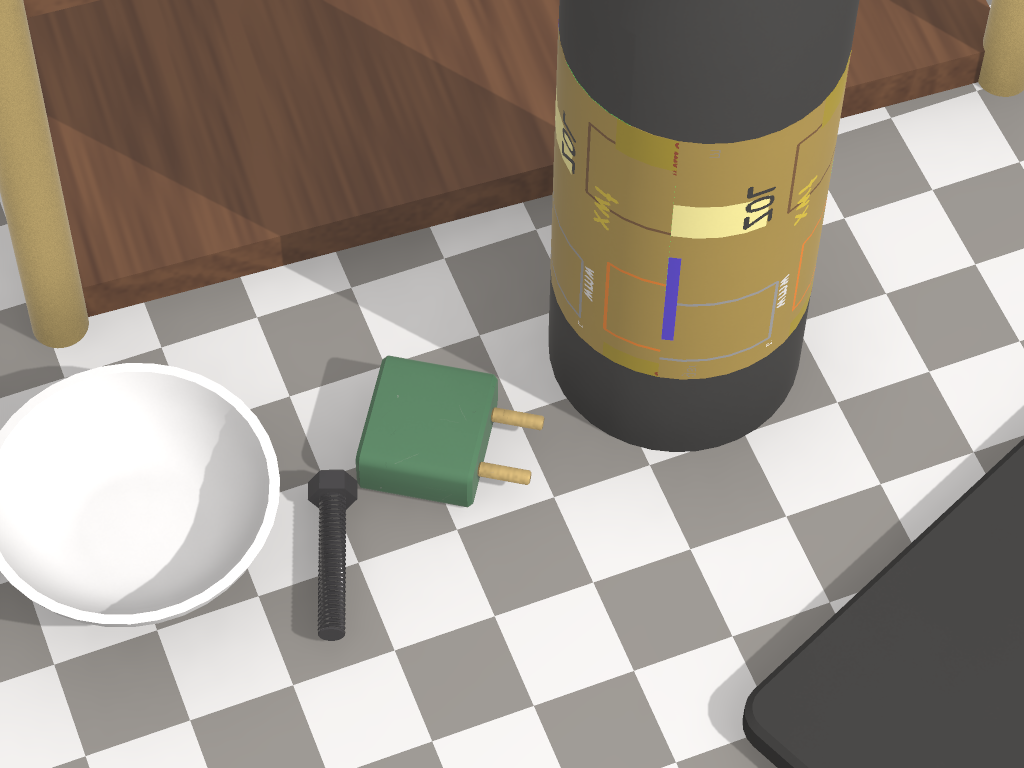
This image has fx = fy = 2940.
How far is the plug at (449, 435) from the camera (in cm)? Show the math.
Physical span ≈ 4.0 cm
Opposite edges: (438, 501), (462, 369)
Span in the image = √((462 - 438)² + (501 - 369)²) = 134 px
Distance = focal length × physical span / span in the image = 2940 × 4.0 / 134 = 87.8 cm
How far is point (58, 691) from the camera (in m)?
0.824
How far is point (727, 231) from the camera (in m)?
0.774
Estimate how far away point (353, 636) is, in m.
0.834
